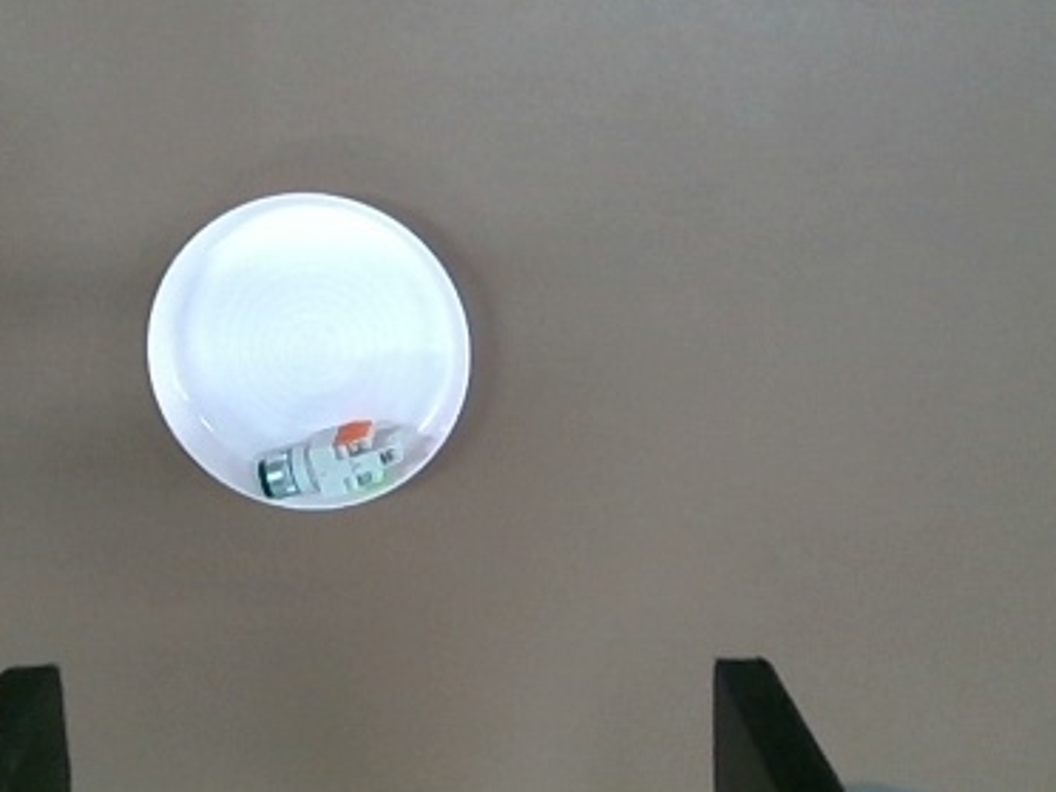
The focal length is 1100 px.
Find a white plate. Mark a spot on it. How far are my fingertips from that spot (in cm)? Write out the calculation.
Where the fingertips would meet: at (390, 683), depth: about 16.4 cm
White plate: at (302, 319), depth: about 63.7 cm
Ahead = object depth - fingertip depth = 63.7 - 16.4 = 47.3 cm
Right of the fingertips: about -8.2 cm
Down from the fingertips: about -3.9 cm
Straight-line distance = sqrt(ahead^2 + right^2 + down^2) = sqrt(47.3^2 + (-8.2)^2 + (-3.9)^2) = 48.2 cm
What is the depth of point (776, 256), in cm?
62.4
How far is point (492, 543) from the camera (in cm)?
65.9
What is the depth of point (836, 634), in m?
0.66
